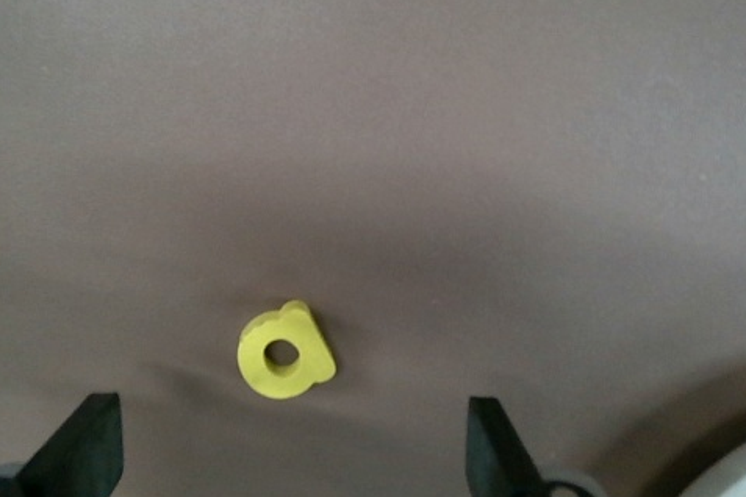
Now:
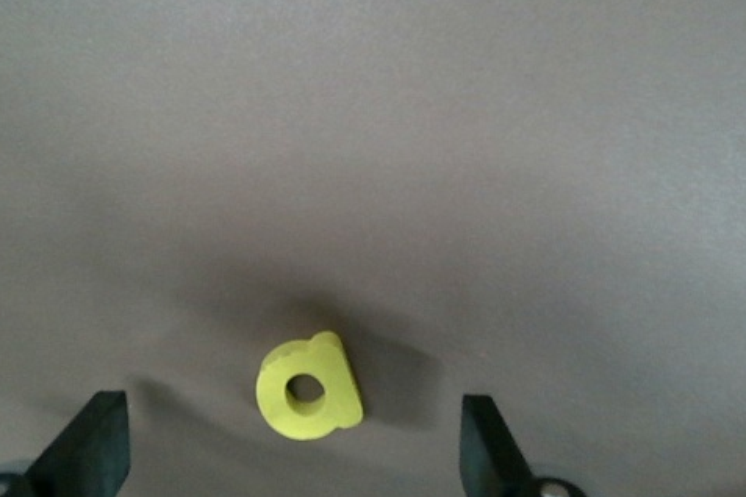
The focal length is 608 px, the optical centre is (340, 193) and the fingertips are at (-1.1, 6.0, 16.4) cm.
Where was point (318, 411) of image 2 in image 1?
[295, 371]
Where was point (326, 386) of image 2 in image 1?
[299, 348]
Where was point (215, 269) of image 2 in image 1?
[189, 258]
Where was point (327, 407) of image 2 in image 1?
[303, 366]
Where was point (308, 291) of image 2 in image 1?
[275, 266]
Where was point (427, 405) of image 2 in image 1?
[392, 354]
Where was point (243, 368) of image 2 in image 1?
[223, 340]
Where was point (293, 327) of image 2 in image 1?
[265, 300]
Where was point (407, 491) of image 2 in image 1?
[383, 436]
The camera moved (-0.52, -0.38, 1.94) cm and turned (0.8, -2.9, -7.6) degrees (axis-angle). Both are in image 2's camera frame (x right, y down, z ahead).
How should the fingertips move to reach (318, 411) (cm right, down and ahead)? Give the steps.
Same point in image 1: (295, 371)
Lens distortion: small
With the camera's turn undone = (295, 371) rotated by (-0.8, 2.9, 7.6) degrees = (302, 374)
Shift in y = 374 - 411 = -37 px
Pixels from centre = 374 - 193 = 181 px
Depth = (focal length * move down - pixels from centre * move ahead) / shift = (608 * (-0.38) - 181 * 1.94) / (-37) = (-231.04 - 351.14) / (-37) = -582.18 / (-37) = 15.7 cm
Right of the camera = (x - centre x) * depth / focal length = (318 - 340) * 15.7 / 608 = -0.6 cm
Down from the camera = (y - centre y) * depth / focal length = (411 - 193) * 15.7 / 608 = 5.6 cm
Offset = (right, down, depth) - fingertips = (-0.6, 5.6, 15.7) - (-1.1, 6.0, 16.4) = (0.5, -0.4, -0.7) cm
Would the fingertips close on that exact spot? yes
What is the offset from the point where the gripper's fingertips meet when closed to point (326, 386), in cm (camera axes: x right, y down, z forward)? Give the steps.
Same point in image 1: (299, 348)
Lens distortion: small
With the camera's turn undone = (299, 348) rotated by (-0.8, 2.9, 7.6) degrees = (309, 352)
Shift in y = 352 - 386 = -34 px
Pixels from centre = 352 - 193 = 159 px
Depth = (focal length * move down - pixels from centre * move ahead) / shift = (608 * (-0.38) - 159 * 1.94) / (-34) = (-231.04 - 308.46) / (-34) = -539.5 / (-34) = 15.9 cm
Right of the camera = (x - centre x) * depth / focal length = (326 - 340) * 15.9 / 608 = -0.4 cm
Down from the camera = (y - centre y) * depth / focal length = (386 - 193) * 15.9 / 608 = 5.0 cm
Offset = (right, down, depth) - fingertips = (-0.4, 5.0, 15.9) - (-1.1, 6.0, 16.4) = (0.7, -1.0, -0.5) cm
Would the fingertips close on that exact spot? yes
